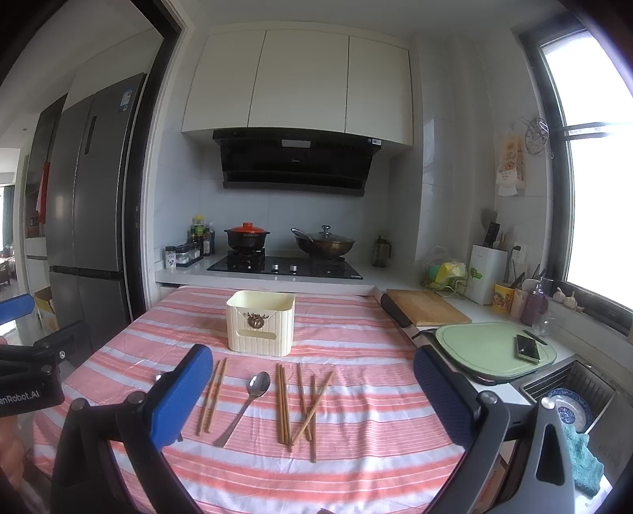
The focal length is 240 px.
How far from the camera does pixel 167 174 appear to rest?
3.154ft

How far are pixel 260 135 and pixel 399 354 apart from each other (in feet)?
3.674

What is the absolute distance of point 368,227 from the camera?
5.062 ft

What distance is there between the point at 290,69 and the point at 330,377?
1386 millimetres

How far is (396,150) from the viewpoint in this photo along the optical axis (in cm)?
122.1

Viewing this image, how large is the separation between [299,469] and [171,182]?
127.2cm

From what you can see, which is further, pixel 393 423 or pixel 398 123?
pixel 398 123

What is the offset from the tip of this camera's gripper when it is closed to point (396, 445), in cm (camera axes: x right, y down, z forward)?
(13.6, 24.4, 17.6)

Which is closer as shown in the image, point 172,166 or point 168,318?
point 168,318

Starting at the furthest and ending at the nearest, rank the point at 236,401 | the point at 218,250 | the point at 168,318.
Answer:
the point at 218,250 → the point at 168,318 → the point at 236,401

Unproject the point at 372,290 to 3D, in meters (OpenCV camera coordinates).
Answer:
(0.262, 0.075, 1.035)

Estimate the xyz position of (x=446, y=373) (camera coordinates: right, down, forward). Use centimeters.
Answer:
(5.7, 4.2, 8.6)

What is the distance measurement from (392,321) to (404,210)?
2.342 feet

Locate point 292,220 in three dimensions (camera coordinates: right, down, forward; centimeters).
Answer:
(-12.7, -33.0, 151.1)

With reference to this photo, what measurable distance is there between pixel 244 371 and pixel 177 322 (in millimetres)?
314

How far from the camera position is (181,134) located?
3.268 ft

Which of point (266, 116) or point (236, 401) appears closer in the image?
point (236, 401)

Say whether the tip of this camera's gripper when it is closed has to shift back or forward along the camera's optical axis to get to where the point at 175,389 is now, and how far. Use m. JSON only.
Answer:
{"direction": "back", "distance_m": 0.052}

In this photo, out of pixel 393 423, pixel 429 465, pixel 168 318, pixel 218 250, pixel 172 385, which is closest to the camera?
pixel 172 385

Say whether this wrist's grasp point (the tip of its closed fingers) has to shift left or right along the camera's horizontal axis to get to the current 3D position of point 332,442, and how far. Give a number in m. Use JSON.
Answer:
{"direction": "right", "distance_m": 0.030}

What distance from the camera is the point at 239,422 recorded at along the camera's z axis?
1.117ft

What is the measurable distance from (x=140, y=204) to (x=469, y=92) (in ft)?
5.488

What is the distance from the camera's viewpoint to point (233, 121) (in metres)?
1.004

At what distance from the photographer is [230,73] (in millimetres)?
926

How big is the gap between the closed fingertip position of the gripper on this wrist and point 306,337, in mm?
546

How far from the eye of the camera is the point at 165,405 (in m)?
0.068

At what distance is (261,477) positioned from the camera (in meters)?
0.236
